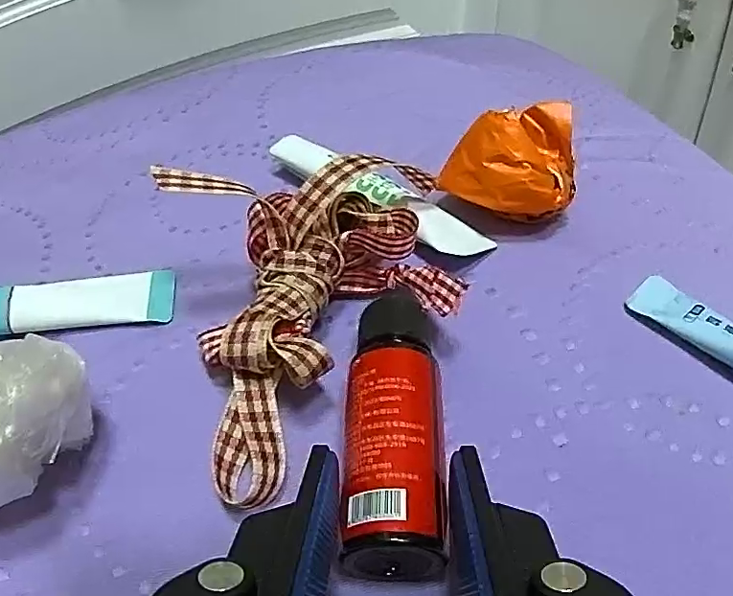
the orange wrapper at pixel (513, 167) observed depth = 0.18 m
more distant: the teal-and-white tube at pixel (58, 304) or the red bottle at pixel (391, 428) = the teal-and-white tube
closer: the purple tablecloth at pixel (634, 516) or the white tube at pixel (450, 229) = the purple tablecloth
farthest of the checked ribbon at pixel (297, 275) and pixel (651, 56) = pixel (651, 56)
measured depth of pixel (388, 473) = 0.12 m
